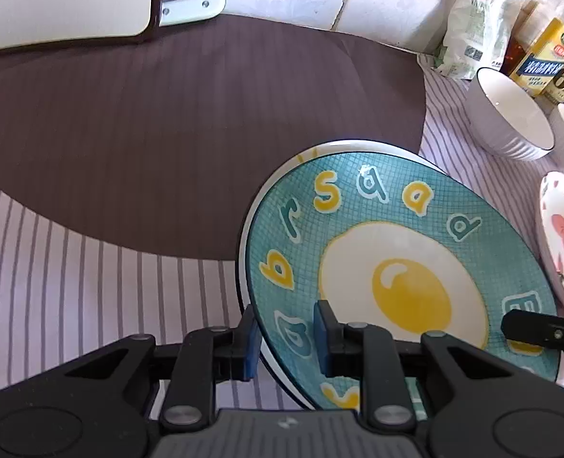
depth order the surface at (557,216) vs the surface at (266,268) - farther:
The surface at (557,216)
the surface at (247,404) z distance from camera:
19 cm
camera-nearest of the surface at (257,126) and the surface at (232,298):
The surface at (232,298)
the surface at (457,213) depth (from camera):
22 cm
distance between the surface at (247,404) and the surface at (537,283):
19 cm
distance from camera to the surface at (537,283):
18 cm
